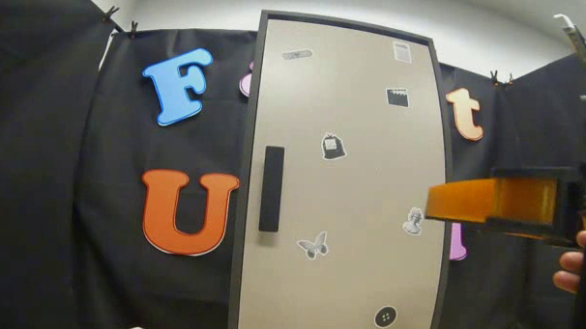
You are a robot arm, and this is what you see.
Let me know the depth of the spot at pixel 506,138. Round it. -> It's 101 centimetres away.
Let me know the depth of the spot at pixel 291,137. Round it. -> It's 50 centimetres away.
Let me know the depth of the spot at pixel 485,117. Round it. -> It's 107 centimetres away.
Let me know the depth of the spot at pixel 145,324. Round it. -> It's 76 centimetres away.
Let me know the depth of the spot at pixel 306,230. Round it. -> It's 46 centimetres away.
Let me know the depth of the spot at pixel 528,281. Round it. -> It's 84 centimetres away.
